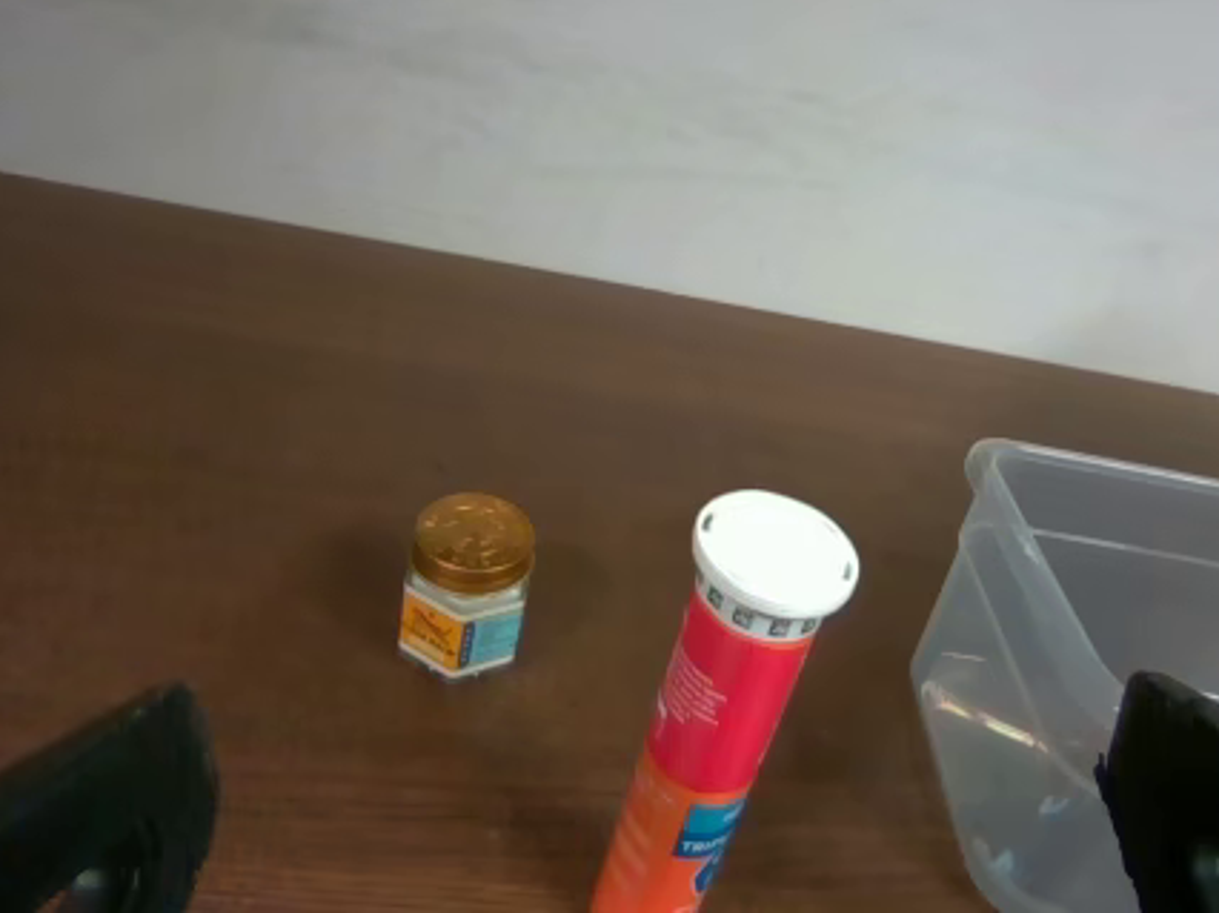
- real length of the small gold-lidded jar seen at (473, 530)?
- 0.061 meters
